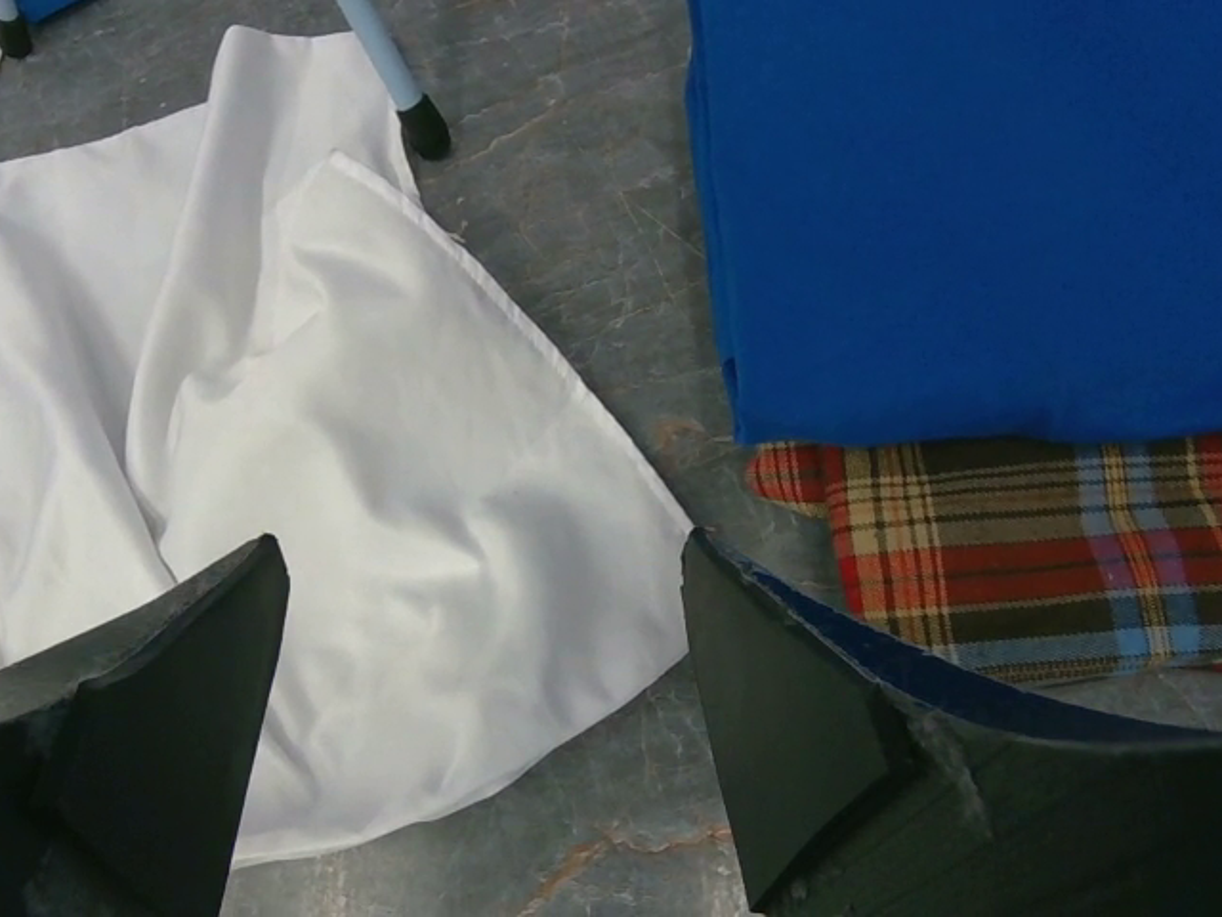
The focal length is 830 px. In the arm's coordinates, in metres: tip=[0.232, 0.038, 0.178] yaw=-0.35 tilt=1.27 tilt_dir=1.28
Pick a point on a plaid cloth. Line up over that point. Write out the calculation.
Plaid cloth: at (1058, 562)
Going straight down, the gripper lands at: (571, 667)
Error right in the image ~ 0.149 m
Error up in the image ~ 0.023 m
Image right, in the arm's axes = (cos(yaw), sin(yaw)) = (cos(-0.35), sin(-0.35)) = (0.939, -0.343)
Image up, in the arm's axes = (-sin(yaw), cos(yaw)) = (0.343, 0.939)
Move = error right * image right + error up * image up = 0.149 * (0.939, -0.343) + 0.023 * (0.343, 0.939) = (0.148, -0.030) m
Target = tip + move = (0.232, 0.038) + (0.148, -0.030) = (0.380, 0.008) m
Distance to move = sqrt(0.148**2 + (-0.030)**2) = 0.151 m
Lined up already (within 0.02 m)? 0.151 >= 0.02, so no
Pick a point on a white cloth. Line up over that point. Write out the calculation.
White cloth: at (216, 358)
Going straight down, the gripper lands at: (571, 667)
Error right in the image ~ -0.164 m
Error up in the image ~ 0.149 m
Image right, in the arm's axes = (cos(yaw), sin(yaw)) = (cos(-0.35), sin(-0.35)) = (0.939, -0.343)
Image up, in the arm's axes = (-sin(yaw), cos(yaw)) = (0.343, 0.939)
Move = error right * image right + error up * image up = -0.164 * (0.939, -0.343) + 0.149 * (0.343, 0.939) = (-0.103, 0.196) m
Target = tip + move = (0.232, 0.038) + (-0.103, 0.196) = (0.129, 0.234) m
Distance to move = sqrt((-0.103)**2 + 0.196**2) = 0.221 m
Lined up already (within 0.02 m)? 0.221 >= 0.02, so no
